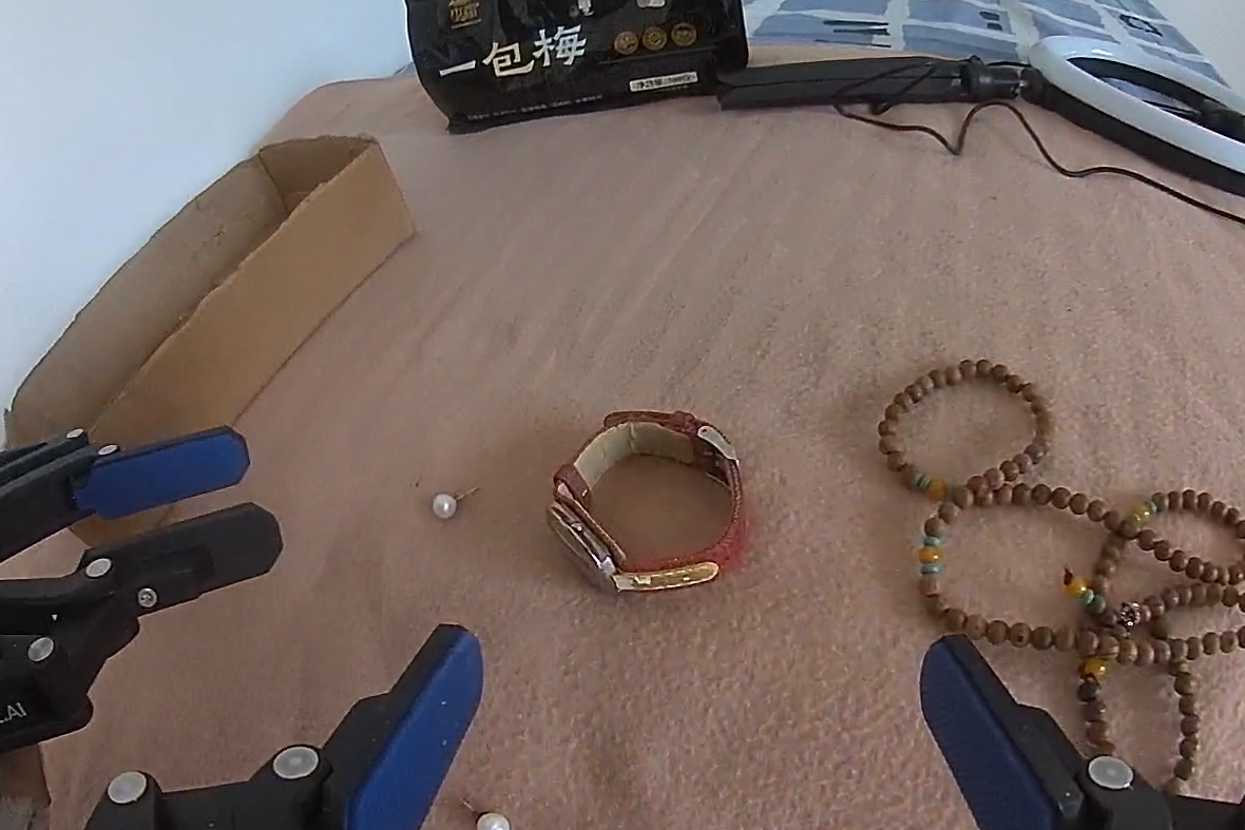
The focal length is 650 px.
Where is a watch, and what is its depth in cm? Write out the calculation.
Position in the image: (685, 439)
Endpoints: (553, 502), (742, 502)
Size in the image = 742 - 553 = 189 px
Actual size ≈ 5.8 cm
Distance = focal length × actual size / size in the image = 650 × 5.8 / 189 = 19.9 cm
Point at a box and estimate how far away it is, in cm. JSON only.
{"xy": [198, 320], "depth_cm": 22.4}
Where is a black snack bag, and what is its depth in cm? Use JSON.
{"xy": [602, 5], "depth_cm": 36.1}
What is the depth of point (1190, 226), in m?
0.270
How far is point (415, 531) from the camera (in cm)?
21.3
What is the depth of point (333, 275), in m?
0.296
